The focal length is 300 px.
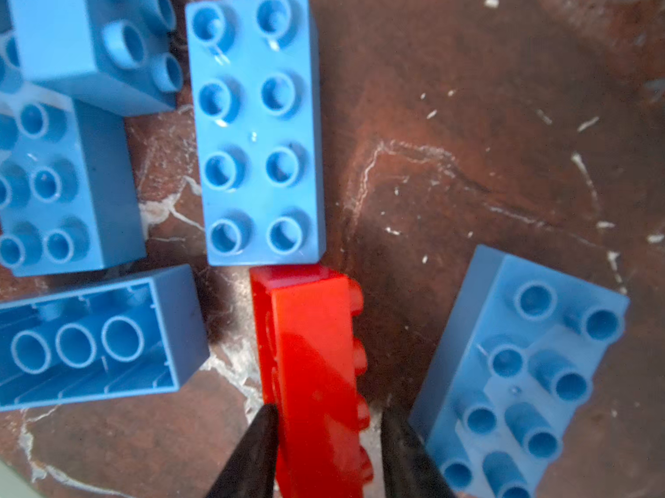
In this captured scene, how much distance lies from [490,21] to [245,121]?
0.075 meters

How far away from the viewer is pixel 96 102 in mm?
85

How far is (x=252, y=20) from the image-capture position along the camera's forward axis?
73 millimetres

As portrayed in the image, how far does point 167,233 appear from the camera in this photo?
0.103 metres

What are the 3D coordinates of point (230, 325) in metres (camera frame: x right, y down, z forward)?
(-0.037, 0.026, 0.106)

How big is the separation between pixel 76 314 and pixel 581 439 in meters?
0.171

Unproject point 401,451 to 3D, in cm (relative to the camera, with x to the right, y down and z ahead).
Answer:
(1.6, 4.5, 7.2)

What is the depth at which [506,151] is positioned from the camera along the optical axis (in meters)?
0.090

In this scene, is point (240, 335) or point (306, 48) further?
point (240, 335)

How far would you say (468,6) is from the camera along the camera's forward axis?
86mm

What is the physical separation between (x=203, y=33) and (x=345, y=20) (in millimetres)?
41

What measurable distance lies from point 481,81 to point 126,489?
0.630ft

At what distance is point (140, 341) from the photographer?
0.279ft

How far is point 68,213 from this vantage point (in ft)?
0.280

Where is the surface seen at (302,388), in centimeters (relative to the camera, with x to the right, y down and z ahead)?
(-0.7, 3.1, 7.1)

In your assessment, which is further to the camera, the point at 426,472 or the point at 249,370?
the point at 249,370

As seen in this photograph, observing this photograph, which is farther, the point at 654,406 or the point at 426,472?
the point at 654,406

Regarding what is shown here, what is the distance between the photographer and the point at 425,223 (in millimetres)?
95

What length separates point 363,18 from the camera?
8.9cm

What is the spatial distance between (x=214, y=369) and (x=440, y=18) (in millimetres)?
130
